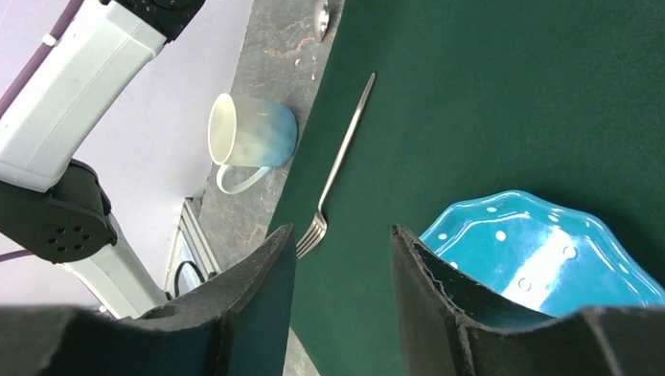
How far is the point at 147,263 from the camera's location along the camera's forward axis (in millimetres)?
932

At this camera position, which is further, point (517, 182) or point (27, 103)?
point (27, 103)

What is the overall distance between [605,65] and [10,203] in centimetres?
45.4

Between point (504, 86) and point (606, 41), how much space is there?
2.76 inches

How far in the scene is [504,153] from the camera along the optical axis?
0.299m

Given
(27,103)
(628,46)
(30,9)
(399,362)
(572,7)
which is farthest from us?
(30,9)

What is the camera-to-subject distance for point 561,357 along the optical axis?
36 millimetres

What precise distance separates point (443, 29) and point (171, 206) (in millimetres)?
718

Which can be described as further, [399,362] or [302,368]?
[302,368]

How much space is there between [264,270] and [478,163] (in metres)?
0.255

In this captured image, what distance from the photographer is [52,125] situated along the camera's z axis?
0.345 meters

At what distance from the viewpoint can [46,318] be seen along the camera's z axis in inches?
1.37

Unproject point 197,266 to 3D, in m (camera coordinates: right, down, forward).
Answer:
(-0.258, 0.151, 0.805)

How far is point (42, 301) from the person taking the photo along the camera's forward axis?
33.56 inches

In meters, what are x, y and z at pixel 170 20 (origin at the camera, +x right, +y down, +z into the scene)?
(-0.131, -0.135, 0.336)

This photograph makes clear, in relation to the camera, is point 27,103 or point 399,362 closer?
point 27,103

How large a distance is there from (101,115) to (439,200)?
11.76 inches

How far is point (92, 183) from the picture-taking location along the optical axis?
430 millimetres

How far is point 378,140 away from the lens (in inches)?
16.07

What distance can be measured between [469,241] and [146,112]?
0.649m

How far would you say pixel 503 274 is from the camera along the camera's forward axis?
28.9 cm

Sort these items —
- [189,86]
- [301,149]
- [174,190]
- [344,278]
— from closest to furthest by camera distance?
[344,278], [301,149], [189,86], [174,190]

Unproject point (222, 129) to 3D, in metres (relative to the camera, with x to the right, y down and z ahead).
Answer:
(-0.139, -0.074, 0.533)
